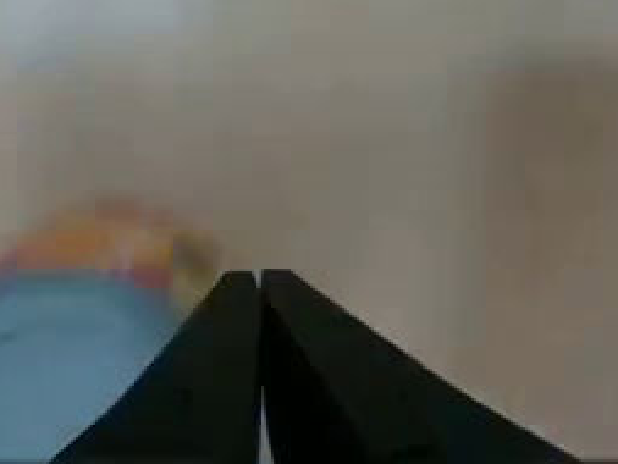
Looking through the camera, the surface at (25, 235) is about 6 inches away.
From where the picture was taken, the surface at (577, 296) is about 6 inches away.
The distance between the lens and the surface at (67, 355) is 6 inches.
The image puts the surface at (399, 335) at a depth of 6 inches.
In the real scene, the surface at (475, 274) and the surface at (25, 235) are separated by 3 inches, point to point.
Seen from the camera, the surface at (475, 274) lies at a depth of 6 inches.
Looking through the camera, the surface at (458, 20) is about 5 inches away.
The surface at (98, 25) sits 5 inches from the camera.
